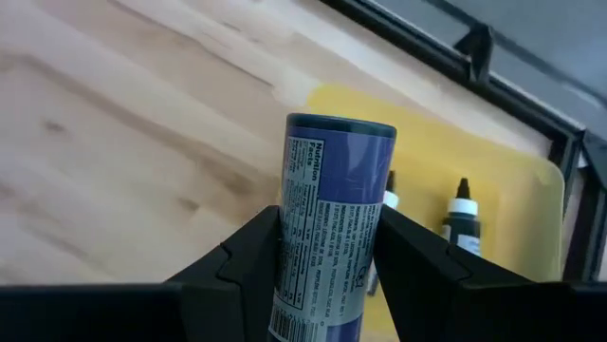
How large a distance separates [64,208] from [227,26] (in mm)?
242

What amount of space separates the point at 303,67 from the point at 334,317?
11.82 inches

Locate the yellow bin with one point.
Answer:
[493,191]

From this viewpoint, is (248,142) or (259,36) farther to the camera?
(259,36)

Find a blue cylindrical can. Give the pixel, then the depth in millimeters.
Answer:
(331, 251), 88 millimeters

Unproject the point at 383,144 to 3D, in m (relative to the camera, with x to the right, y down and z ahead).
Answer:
(0.023, -0.007, 0.089)

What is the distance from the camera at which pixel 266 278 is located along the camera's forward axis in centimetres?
8.0

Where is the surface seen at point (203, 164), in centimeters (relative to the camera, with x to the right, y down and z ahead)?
(-9.6, -0.5, 30.3)

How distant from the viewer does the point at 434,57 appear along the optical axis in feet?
1.204

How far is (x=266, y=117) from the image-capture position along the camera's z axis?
326 mm

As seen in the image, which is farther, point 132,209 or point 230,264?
point 132,209

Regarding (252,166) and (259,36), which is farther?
(259,36)

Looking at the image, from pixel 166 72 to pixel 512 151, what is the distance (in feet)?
1.151

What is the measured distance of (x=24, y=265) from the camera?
25.9 cm

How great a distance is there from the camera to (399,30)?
0.364 metres

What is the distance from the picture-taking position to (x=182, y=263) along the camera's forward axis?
0.281 m

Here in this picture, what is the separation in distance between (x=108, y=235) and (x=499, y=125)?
0.440m

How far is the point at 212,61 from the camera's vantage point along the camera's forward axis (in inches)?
12.96

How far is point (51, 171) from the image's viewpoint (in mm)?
278
